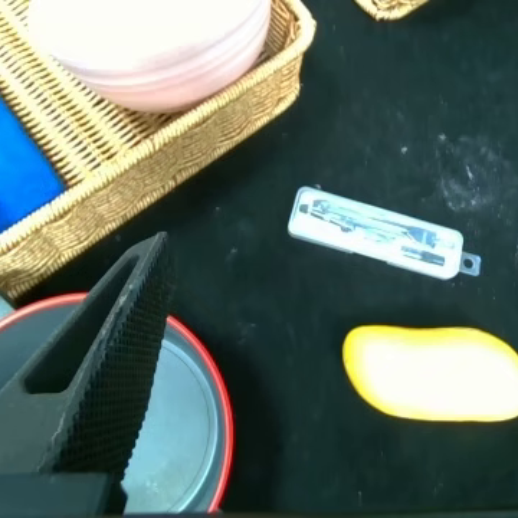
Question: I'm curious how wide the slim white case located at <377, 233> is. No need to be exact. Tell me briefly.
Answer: I'd say 4 cm.

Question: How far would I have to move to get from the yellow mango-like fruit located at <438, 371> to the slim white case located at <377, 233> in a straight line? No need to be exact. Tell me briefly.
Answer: Around 11 cm, point to point.

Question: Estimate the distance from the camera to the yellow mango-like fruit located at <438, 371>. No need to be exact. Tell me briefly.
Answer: Somewhere near 28 cm.

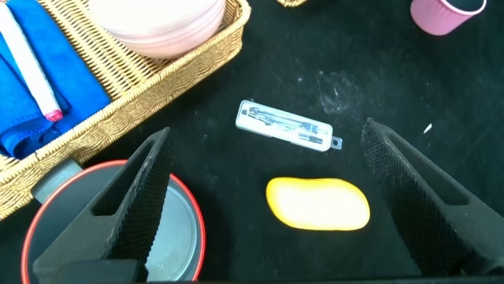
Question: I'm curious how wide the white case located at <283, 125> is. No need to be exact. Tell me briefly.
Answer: I'd say 4 cm.

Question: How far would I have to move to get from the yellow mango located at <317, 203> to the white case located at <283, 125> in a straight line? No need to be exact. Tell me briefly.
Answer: Around 11 cm, point to point.

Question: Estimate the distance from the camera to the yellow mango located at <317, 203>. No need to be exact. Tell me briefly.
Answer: Somewhere near 27 cm.

